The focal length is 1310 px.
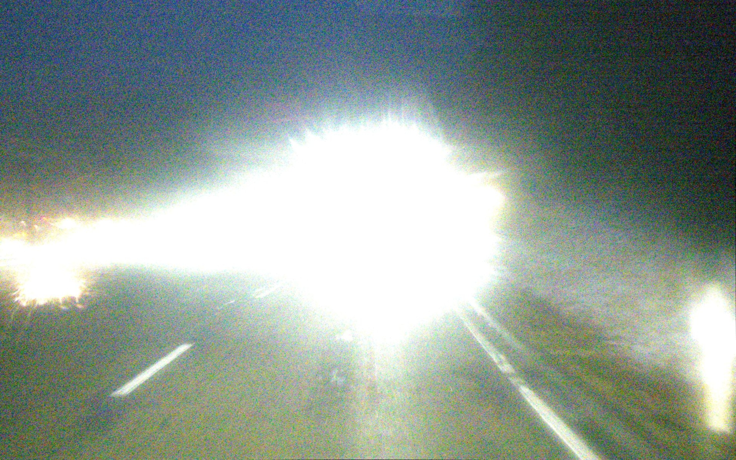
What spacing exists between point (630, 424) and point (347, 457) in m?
2.13

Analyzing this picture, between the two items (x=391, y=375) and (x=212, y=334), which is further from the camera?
(x=212, y=334)

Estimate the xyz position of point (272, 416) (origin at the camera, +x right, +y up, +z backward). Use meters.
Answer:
(-0.69, -1.40, -9.71)

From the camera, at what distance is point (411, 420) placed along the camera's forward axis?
951cm

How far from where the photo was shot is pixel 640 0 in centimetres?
3005

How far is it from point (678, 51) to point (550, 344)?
15873 millimetres

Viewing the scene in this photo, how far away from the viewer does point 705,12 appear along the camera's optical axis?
24375 mm

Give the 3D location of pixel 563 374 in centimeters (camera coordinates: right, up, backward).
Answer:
(173, -129, -1146)

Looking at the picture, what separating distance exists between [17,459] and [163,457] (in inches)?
34.3

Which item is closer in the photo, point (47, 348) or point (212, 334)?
point (47, 348)

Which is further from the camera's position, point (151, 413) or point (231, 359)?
point (231, 359)

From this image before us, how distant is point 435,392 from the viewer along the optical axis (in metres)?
11.1

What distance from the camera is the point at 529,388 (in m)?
11.6

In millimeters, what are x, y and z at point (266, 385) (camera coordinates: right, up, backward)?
(-862, -1377, -11394)

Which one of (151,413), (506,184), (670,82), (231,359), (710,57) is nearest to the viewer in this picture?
(151,413)

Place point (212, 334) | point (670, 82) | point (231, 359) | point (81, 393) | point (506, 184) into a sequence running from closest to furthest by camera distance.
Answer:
point (81, 393)
point (231, 359)
point (212, 334)
point (670, 82)
point (506, 184)

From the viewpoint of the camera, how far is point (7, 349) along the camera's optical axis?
13763mm

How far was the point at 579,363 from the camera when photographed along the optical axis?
528 inches

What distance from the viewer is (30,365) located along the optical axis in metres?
12.4

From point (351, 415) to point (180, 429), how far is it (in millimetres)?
1356

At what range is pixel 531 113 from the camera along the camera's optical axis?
203ft

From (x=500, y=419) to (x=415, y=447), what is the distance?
61.3 inches

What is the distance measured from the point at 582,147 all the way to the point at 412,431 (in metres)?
53.4
